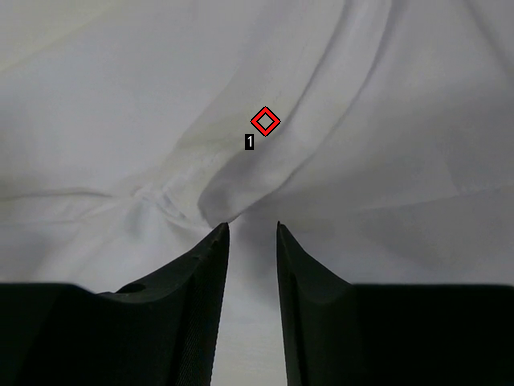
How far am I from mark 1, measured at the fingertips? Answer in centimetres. 5.7
